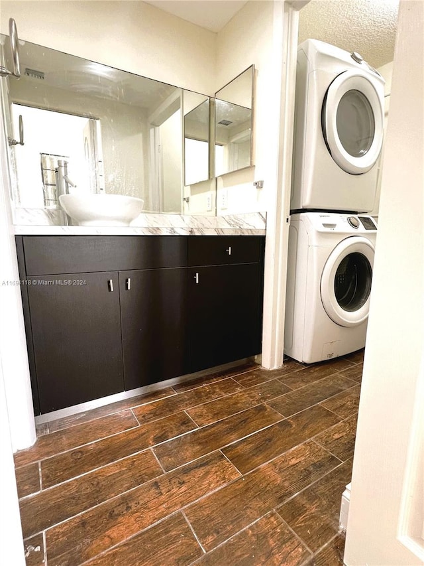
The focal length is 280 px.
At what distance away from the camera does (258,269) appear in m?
1.67

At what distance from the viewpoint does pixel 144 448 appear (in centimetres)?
105

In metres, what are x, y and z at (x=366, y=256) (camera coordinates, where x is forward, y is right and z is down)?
(1.81, 1.00, -0.17)

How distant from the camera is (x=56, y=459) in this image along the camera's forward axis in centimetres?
100

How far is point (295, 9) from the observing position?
1425 mm

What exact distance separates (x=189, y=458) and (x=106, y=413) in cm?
49

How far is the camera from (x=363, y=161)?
1.76 metres

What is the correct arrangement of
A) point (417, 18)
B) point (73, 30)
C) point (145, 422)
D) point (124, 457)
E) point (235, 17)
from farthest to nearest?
point (235, 17), point (73, 30), point (145, 422), point (124, 457), point (417, 18)

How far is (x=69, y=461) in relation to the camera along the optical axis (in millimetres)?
994

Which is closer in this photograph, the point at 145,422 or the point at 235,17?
the point at 145,422

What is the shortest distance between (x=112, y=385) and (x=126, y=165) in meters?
1.25

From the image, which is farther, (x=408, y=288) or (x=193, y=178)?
(x=193, y=178)

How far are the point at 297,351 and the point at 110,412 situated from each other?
113 cm

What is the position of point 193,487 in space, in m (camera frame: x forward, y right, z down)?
(0.88, -0.06, 0.64)

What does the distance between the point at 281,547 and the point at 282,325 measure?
44.0 inches

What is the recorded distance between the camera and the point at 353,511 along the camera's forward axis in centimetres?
65

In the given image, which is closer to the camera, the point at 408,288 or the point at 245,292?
the point at 408,288

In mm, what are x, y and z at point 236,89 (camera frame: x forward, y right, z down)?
(1788, 159, -1233)

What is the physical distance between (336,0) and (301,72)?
56 centimetres

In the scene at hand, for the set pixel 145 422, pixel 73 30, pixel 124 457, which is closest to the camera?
pixel 124 457

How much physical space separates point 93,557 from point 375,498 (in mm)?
683

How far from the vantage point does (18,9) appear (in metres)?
1.36

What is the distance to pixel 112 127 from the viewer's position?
164 centimetres
